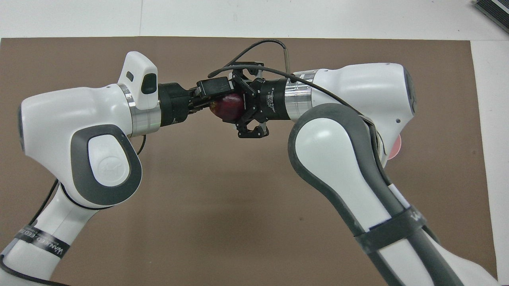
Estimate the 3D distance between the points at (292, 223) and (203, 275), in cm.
31.1
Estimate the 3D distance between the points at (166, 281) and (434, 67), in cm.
111.3
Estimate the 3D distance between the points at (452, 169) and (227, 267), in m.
0.782
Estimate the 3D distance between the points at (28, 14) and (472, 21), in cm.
154.6
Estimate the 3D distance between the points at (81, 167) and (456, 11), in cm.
122.0
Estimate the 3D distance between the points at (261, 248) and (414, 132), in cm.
61.8
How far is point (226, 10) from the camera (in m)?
0.949
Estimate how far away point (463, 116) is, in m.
0.895
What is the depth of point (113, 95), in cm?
40.5
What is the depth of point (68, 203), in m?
0.436
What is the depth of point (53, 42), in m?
0.929
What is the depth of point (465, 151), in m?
0.887
